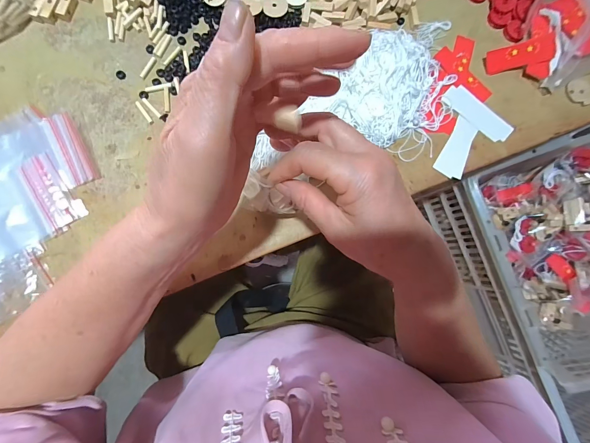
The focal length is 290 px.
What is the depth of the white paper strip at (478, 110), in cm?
37.4
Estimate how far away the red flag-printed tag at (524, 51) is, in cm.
37.8
